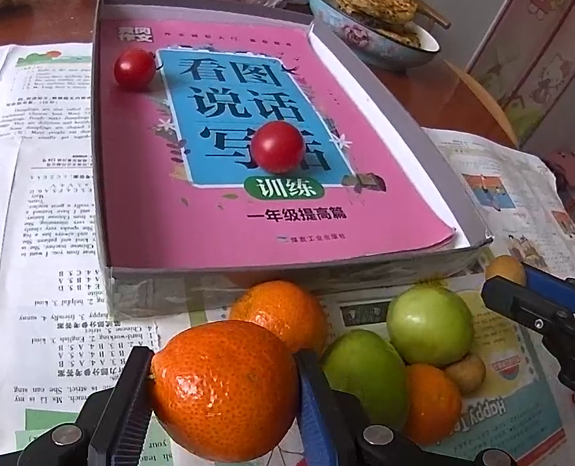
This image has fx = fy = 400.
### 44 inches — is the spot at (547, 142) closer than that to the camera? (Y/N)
N

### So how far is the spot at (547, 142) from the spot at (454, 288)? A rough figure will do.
103 inches

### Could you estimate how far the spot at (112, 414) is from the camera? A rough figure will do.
3 inches

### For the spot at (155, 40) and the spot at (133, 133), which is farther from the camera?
The spot at (155, 40)

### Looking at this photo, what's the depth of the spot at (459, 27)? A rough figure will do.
55 inches

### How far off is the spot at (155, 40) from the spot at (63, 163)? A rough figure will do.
7 inches

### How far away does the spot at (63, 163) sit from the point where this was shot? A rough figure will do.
8 inches

